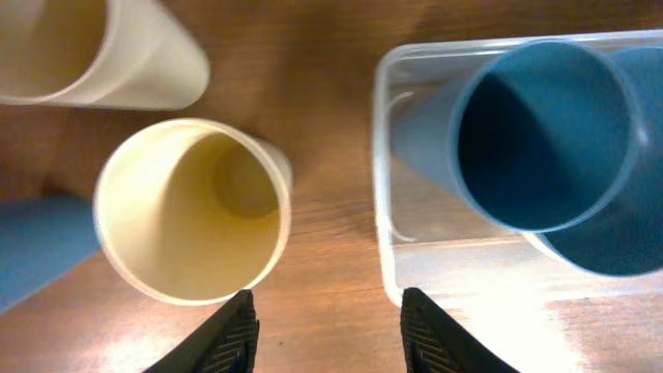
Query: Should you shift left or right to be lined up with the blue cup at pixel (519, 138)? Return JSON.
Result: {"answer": "right"}
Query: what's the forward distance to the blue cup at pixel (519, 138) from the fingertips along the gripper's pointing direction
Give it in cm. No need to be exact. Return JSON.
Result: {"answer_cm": 16}
